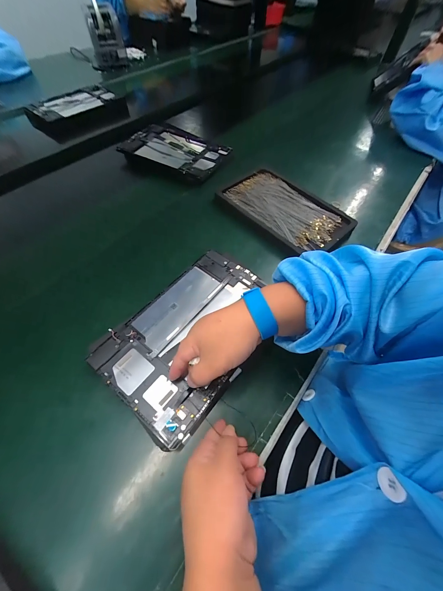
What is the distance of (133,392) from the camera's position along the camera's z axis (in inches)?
10.78

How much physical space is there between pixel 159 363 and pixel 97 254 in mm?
266

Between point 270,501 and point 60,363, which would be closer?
point 270,501

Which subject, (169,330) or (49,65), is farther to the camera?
(49,65)

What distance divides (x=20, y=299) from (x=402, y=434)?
467 millimetres

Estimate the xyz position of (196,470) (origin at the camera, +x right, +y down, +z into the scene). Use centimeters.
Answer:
(-2.3, 15.9, 21.8)

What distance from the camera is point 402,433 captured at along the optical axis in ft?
0.602

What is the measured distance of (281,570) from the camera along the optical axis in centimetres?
21.8

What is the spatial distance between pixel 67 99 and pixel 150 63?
0.518 meters

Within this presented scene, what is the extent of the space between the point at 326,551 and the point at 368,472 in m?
0.077

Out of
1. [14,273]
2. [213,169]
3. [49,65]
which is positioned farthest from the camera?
[49,65]

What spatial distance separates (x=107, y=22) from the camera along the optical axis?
2.800ft

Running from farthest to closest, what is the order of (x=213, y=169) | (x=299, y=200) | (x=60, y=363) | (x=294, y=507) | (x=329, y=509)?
(x=213, y=169) → (x=299, y=200) → (x=60, y=363) → (x=294, y=507) → (x=329, y=509)

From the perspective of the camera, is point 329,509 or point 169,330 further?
point 169,330

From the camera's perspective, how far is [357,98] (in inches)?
37.68

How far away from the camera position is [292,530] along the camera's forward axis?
0.221 metres

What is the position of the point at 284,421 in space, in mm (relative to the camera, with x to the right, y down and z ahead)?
(76, 151, 287)

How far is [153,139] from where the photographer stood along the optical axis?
23.39 inches

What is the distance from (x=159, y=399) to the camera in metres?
0.271

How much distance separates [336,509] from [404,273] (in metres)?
0.211

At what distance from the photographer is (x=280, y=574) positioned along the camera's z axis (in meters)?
0.219

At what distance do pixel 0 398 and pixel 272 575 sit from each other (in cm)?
33.9

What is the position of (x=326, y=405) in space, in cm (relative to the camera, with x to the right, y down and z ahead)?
(12.3, 12.8, 28.0)
